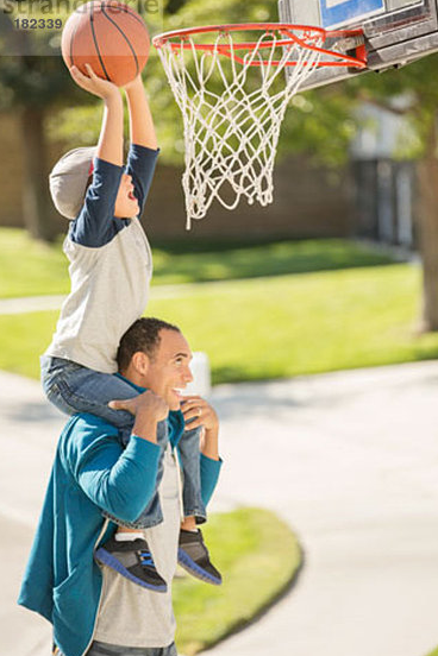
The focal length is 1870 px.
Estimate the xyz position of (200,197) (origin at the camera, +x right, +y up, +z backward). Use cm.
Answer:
(-7, 51, -727)

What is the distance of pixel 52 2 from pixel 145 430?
17568 mm

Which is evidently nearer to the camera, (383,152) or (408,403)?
(408,403)

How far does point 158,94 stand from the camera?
20745 mm

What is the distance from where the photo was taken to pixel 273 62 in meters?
8.72

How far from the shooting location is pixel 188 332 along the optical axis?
27.8m

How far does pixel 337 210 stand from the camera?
52.4 m

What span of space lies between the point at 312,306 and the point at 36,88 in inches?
450

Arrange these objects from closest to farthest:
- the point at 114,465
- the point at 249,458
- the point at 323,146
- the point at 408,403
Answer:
1. the point at 114,465
2. the point at 249,458
3. the point at 408,403
4. the point at 323,146

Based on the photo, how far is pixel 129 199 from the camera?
545cm

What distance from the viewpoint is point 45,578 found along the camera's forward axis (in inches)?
215

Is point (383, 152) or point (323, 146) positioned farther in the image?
point (383, 152)

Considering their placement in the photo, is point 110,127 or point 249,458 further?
point 249,458

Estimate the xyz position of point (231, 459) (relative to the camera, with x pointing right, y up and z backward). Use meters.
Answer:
(0.11, -1.16, -16.54)

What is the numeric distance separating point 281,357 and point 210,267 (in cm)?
1576

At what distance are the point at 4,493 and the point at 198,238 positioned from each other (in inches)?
1387

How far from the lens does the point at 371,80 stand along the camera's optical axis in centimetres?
2069

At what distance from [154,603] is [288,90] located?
2.81 metres

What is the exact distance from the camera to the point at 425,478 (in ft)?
49.5

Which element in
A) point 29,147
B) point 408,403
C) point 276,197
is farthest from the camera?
point 276,197

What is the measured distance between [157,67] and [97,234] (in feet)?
51.7

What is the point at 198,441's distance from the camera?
5688 mm

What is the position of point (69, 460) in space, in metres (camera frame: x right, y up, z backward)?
(-0.42, -0.37, -5.23)
